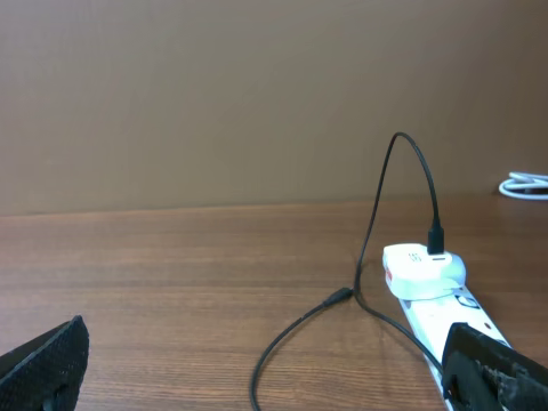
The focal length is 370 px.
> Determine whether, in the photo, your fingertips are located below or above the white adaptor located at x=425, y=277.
The fingertips appear below the white adaptor located at x=425, y=277 in the photo.
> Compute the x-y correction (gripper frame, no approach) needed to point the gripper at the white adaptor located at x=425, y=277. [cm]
You'd move 14.2 cm right and 12.6 cm down.
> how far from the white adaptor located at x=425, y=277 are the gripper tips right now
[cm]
27.8 cm away.
